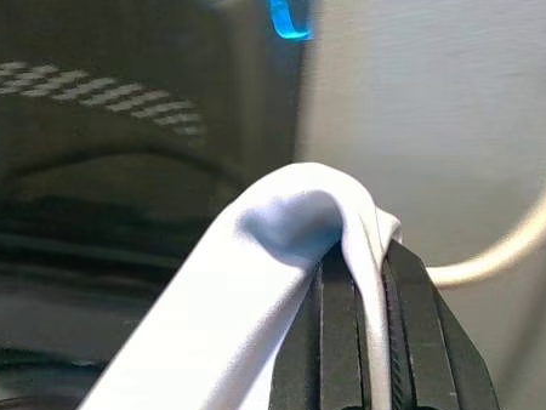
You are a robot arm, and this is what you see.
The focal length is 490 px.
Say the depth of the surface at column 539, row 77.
374 millimeters
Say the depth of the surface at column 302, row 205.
95 millimeters
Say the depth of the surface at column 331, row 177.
94 millimeters
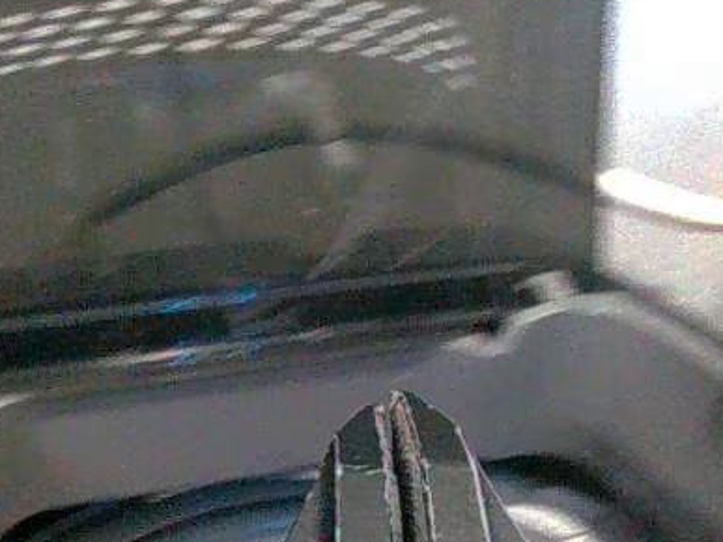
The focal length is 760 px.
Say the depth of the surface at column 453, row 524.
78 millimeters
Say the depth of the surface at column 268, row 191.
372 millimeters
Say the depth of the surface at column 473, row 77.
393 millimeters
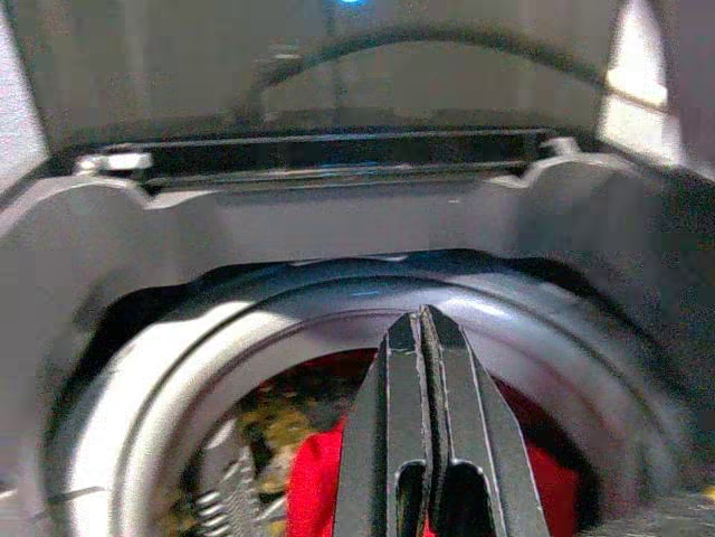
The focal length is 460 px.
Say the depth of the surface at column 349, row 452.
72 millimeters
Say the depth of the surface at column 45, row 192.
283 millimeters
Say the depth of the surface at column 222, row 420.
446 millimeters
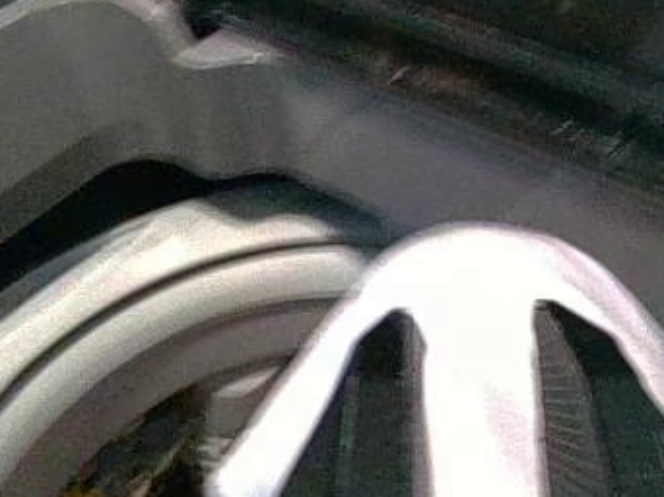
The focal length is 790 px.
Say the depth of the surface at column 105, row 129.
380 millimeters
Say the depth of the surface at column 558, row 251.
134 millimeters
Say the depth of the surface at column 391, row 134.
320 millimeters
